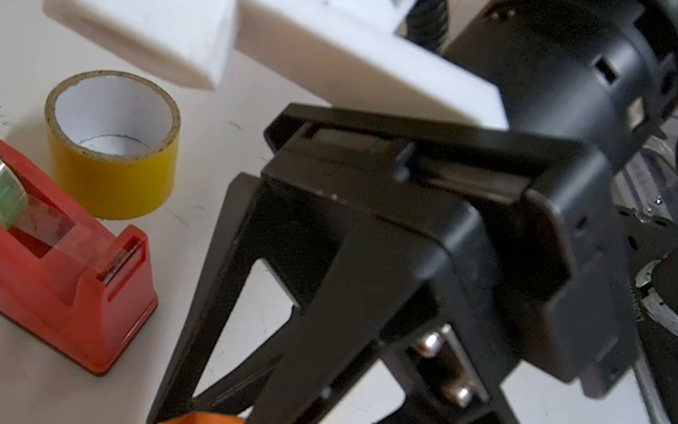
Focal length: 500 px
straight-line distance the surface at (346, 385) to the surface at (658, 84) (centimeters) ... 11.2
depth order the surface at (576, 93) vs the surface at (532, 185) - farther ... surface at (576, 93)
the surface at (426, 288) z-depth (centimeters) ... 11.1
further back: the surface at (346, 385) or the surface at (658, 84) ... surface at (658, 84)
